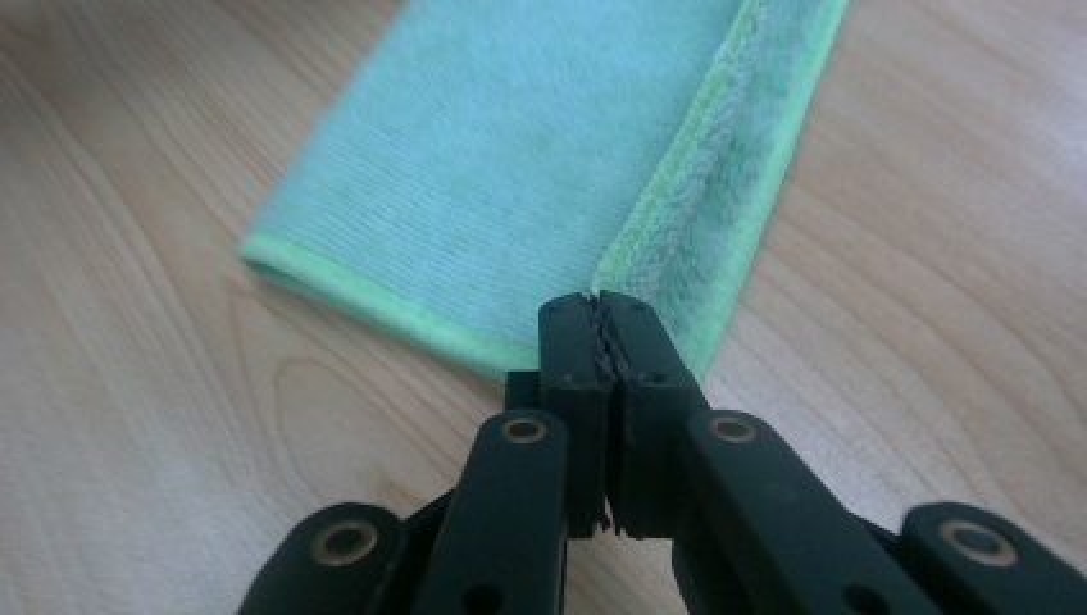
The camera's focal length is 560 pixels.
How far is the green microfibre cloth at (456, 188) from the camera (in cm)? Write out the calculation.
Physical size ≈ 14.2 cm
Opposite edges: (278, 188), (778, 188)
Size in the image = 778 − 278 = 500 px
Distance = focal length × physical size ÷ size in the image = 560 × 14.2 ÷ 500 = 15.9 cm
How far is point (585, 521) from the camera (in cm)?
7.8
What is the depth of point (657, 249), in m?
0.134
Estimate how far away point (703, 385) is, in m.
0.132
